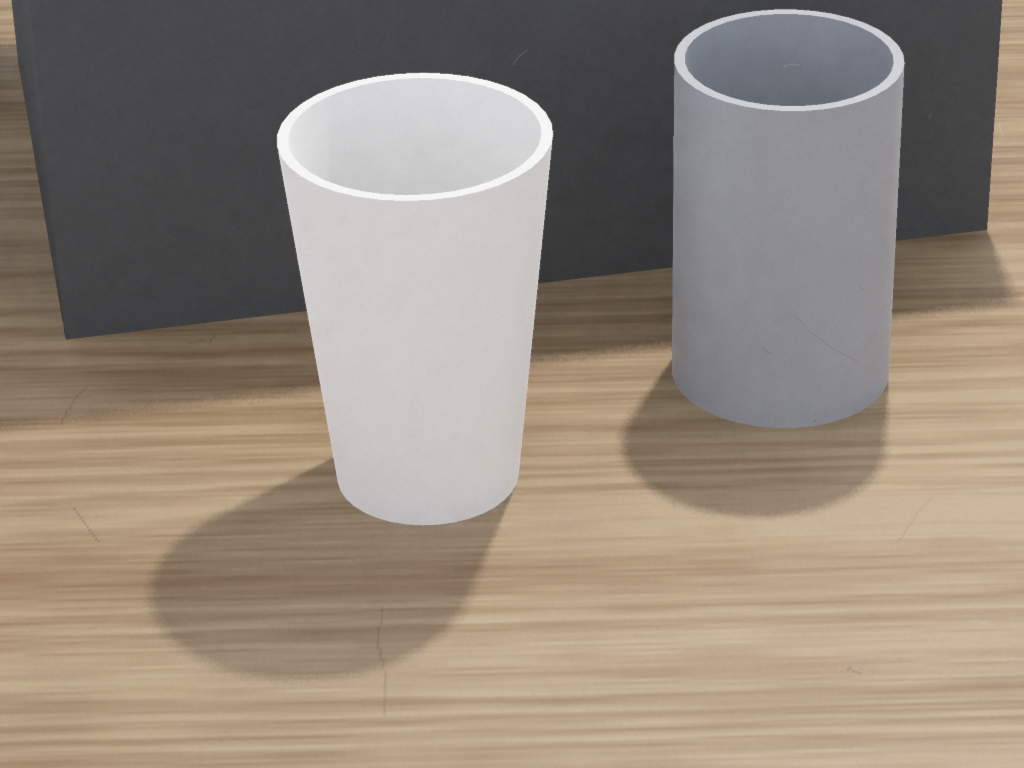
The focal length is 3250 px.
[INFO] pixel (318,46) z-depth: 38.5in.
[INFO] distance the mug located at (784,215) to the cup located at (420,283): 4.6in.
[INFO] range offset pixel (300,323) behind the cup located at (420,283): 5.8in.
